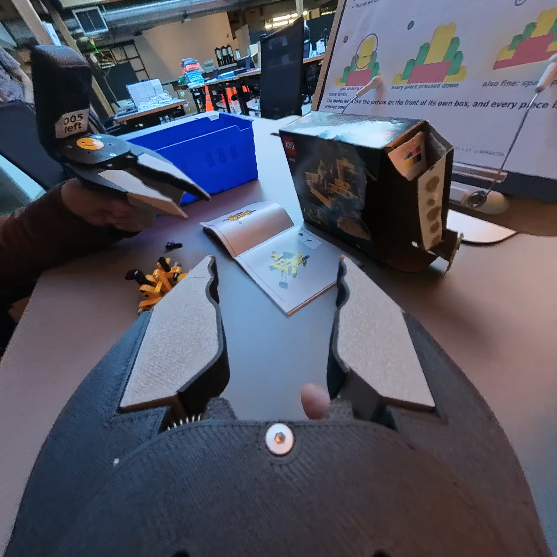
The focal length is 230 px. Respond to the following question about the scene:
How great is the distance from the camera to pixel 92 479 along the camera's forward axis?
47mm

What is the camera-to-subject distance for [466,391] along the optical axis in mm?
64

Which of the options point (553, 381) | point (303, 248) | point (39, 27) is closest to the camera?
point (553, 381)

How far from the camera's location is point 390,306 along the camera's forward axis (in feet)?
0.305

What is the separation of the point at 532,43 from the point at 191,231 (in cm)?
39.3

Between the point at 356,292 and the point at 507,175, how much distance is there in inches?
7.05

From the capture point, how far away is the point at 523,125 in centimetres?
16.9

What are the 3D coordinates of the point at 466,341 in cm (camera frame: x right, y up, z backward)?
(14.0, -4.7, -17.4)

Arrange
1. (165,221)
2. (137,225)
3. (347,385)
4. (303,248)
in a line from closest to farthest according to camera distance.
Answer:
(347,385)
(303,248)
(137,225)
(165,221)

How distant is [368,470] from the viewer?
45 millimetres

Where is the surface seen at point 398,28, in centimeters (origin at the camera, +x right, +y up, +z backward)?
(12.0, 24.9, -23.3)

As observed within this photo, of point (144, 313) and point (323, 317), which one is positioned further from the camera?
point (323, 317)

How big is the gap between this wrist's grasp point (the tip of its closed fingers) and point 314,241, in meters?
0.151

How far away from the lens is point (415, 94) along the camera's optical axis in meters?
0.226

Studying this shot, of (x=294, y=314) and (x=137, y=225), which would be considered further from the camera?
(x=137, y=225)

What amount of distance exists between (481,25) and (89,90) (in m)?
0.363

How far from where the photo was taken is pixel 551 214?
16.2cm

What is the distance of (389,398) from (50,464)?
0.257 feet

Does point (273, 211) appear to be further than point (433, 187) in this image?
Yes

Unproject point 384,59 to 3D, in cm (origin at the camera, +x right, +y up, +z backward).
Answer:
(11.2, 23.1, -24.7)

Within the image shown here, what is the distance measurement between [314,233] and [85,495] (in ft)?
0.984

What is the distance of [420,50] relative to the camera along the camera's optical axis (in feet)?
0.719

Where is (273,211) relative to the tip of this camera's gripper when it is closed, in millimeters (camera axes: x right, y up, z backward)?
(-7, 80, -176)

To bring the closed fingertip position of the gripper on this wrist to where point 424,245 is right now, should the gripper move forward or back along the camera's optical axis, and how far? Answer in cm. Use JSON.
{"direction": "forward", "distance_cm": 3.2}

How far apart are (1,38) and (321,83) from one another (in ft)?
25.363

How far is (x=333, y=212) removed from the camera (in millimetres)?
263

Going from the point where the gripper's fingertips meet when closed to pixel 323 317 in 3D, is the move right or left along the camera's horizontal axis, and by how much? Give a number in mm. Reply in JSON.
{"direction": "right", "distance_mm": 42}
